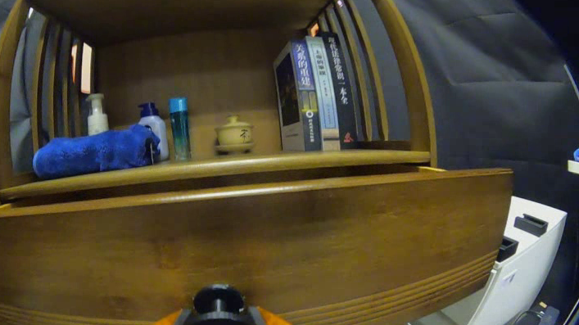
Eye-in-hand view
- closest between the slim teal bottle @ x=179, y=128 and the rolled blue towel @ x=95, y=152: rolled blue towel
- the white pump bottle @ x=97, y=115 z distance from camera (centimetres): 42
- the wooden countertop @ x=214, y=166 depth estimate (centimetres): 23
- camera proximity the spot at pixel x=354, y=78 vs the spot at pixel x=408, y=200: spot at pixel x=408, y=200
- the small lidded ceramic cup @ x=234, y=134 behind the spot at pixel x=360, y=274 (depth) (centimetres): 33
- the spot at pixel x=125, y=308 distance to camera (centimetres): 11
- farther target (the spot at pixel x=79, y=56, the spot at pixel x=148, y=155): spot at pixel x=79, y=56
